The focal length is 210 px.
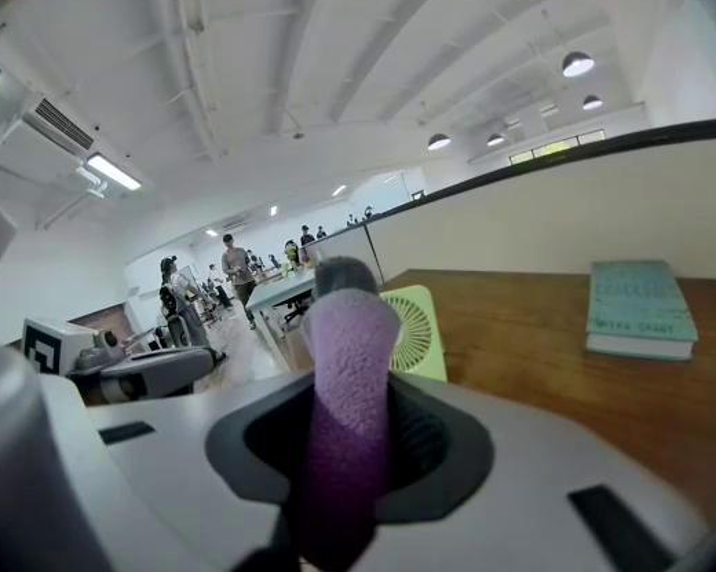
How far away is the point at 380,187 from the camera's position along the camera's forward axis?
5007mm

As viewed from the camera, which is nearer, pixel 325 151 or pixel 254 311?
pixel 254 311

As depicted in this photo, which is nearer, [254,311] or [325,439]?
[325,439]

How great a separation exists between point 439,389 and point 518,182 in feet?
1.821

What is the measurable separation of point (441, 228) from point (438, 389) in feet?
2.275

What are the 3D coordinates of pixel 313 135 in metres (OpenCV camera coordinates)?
(-0.932, -3.088, 3.571)

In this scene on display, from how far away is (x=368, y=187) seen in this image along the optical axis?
4.931 meters

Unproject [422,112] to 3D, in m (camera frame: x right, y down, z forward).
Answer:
(1.565, -4.157, 3.874)

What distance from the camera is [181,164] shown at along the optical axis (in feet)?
9.083

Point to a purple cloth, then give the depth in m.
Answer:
[349, 381], 0.081 m

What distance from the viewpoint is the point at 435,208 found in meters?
0.657

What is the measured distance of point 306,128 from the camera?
3478 mm

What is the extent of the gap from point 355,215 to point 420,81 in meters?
3.346

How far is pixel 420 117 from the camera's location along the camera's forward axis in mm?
4086

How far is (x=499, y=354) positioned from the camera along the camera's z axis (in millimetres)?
296

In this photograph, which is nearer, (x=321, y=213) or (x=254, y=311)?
(x=254, y=311)

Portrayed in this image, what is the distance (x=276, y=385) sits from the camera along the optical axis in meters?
0.084

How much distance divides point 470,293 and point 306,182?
4169mm
